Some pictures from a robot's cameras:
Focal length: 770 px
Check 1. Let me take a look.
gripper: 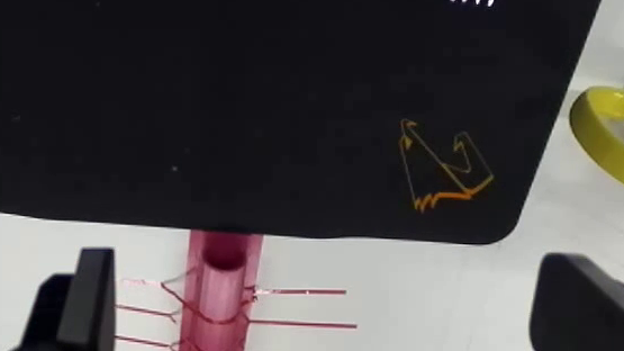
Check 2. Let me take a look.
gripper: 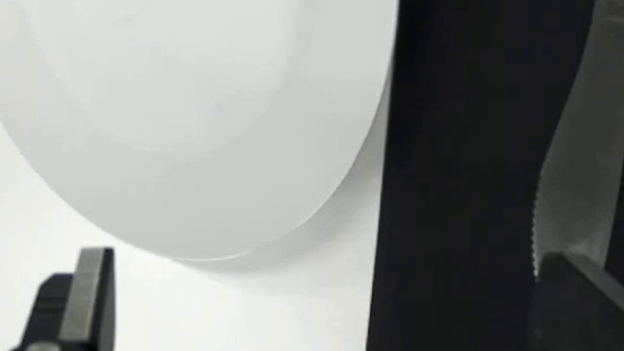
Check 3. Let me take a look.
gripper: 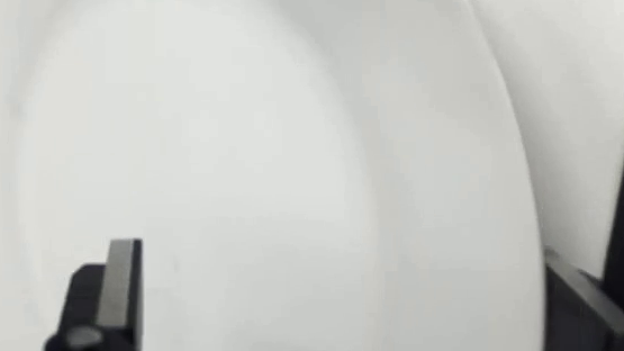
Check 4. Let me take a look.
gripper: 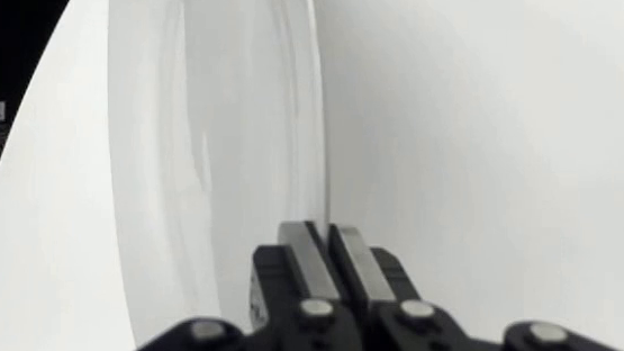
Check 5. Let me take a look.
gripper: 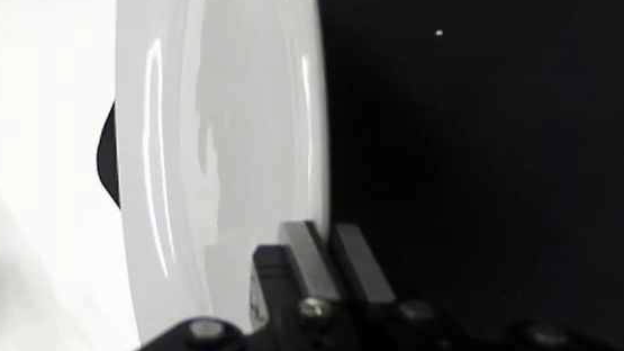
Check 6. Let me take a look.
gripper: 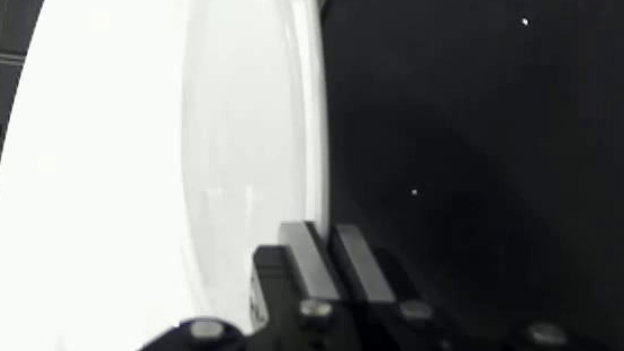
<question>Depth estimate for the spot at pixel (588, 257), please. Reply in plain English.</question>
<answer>The estimated depth of the spot at pixel (588, 257) from the camera is 269 millimetres.</answer>
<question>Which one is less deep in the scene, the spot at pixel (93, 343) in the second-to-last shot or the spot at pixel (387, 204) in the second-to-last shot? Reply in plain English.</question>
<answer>Checking the spot at pixel (93, 343) in the second-to-last shot against the spot at pixel (387, 204) in the second-to-last shot, the one with less depth is the spot at pixel (387, 204) in the second-to-last shot.</answer>
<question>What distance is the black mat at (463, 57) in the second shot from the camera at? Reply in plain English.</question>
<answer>The estimated depth of the black mat at (463, 57) in the second shot from the camera is 242 millimetres.</answer>
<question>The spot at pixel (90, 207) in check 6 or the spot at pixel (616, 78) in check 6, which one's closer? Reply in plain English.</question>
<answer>Of the spot at pixel (616, 78) in check 6 and the spot at pixel (90, 207) in check 6, the one in front from the camera's view is the spot at pixel (616, 78) in check 6.</answer>
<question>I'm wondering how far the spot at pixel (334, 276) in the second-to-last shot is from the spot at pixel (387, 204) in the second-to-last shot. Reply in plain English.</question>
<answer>The 3D distance between the spot at pixel (387, 204) in the second-to-last shot and the spot at pixel (334, 276) in the second-to-last shot comes to 171 millimetres.</answer>
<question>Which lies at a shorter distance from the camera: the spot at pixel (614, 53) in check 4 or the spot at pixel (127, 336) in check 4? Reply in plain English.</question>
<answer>Comparing the spot at pixel (614, 53) in check 4 with the spot at pixel (127, 336) in check 4, the nearer to the camera is the spot at pixel (614, 53) in check 4.</answer>
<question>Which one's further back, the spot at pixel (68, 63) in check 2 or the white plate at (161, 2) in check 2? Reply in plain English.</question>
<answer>In terms of distance to the camera, between the spot at pixel (68, 63) in check 2 and the white plate at (161, 2) in check 2 the larger belongs to the spot at pixel (68, 63) in check 2.</answer>
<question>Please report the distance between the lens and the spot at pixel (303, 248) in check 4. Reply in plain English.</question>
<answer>The z-distance from the camera to the spot at pixel (303, 248) in check 4 is 158 millimetres.</answer>
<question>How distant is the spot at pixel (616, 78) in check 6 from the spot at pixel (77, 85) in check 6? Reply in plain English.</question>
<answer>From the spot at pixel (77, 85) in check 6 to the spot at pixel (616, 78) in check 6 it is 534 millimetres.</answer>
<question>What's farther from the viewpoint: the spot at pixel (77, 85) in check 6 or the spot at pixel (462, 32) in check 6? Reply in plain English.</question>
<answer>Of the spot at pixel (77, 85) in check 6 and the spot at pixel (462, 32) in check 6, the camera is farther from the spot at pixel (77, 85) in check 6.</answer>
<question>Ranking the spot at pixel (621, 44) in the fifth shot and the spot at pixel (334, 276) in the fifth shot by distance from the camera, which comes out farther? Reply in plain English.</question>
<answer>In terms of distance to the camera, between the spot at pixel (621, 44) in the fifth shot and the spot at pixel (334, 276) in the fifth shot the larger belongs to the spot at pixel (621, 44) in the fifth shot.</answer>
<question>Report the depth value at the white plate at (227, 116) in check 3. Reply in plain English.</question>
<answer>The distance between the lens and the white plate at (227, 116) in check 3 is 213 millimetres.</answer>
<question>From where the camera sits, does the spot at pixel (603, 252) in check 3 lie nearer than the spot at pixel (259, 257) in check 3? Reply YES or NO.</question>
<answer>YES</answer>
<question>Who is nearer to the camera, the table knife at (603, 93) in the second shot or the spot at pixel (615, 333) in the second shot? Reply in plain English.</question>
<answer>Of the table knife at (603, 93) in the second shot and the spot at pixel (615, 333) in the second shot, nearest the camera position is the spot at pixel (615, 333) in the second shot.</answer>
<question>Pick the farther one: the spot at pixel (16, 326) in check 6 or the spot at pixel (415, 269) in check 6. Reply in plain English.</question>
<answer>Comparing the spot at pixel (16, 326) in check 6 with the spot at pixel (415, 269) in check 6, the object at greater depth is the spot at pixel (16, 326) in check 6.</answer>
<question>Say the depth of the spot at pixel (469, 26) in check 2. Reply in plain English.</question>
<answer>The spot at pixel (469, 26) in check 2 lies at roughly 238 millimetres from the camera.</answer>
